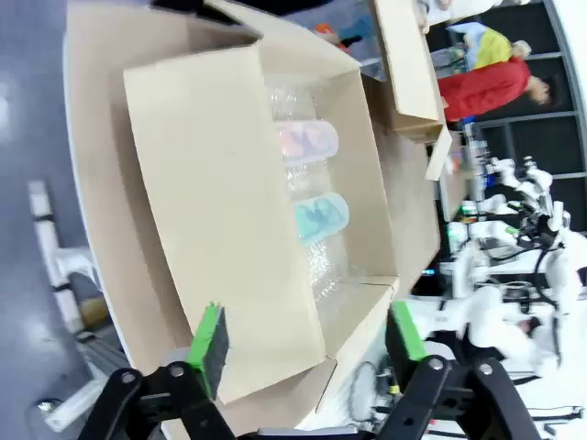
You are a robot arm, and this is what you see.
[INFO] nearest pick (the pink case at (308, 143), point (136, 229)): point (136, 229)
[INFO] point (19, 332) compared to point (118, 271), nearer: point (118, 271)
[INFO] est. distance point (118, 271) to the pink case at (308, 143): 0.308 metres
